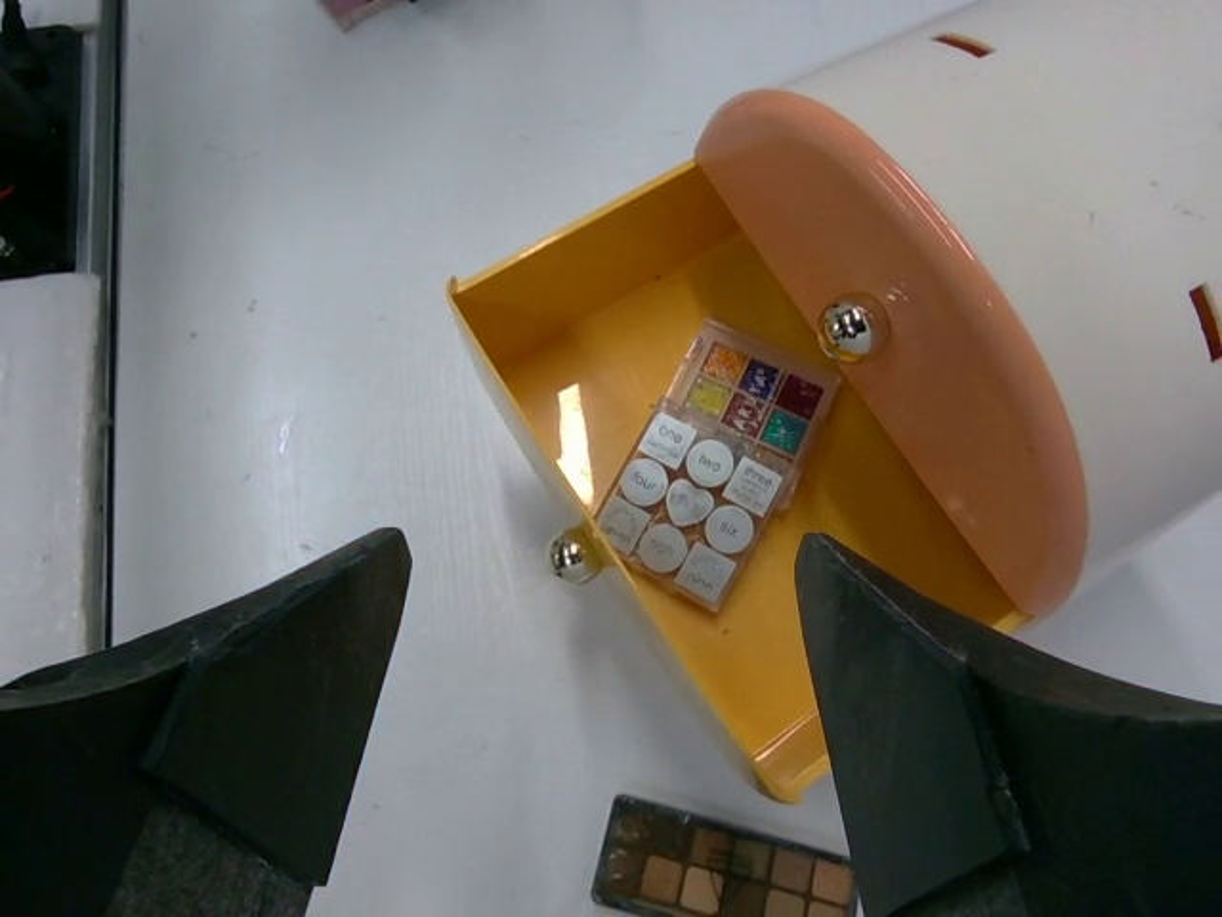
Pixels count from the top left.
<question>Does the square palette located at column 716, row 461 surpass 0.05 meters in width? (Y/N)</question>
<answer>Y</answer>
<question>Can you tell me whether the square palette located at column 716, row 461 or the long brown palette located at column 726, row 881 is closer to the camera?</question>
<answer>The square palette is the nearer one.</answer>
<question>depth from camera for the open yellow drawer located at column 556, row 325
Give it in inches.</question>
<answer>About 13.9 inches from the camera.</answer>
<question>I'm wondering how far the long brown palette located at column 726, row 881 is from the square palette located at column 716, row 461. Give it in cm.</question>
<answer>21.9 centimeters</answer>
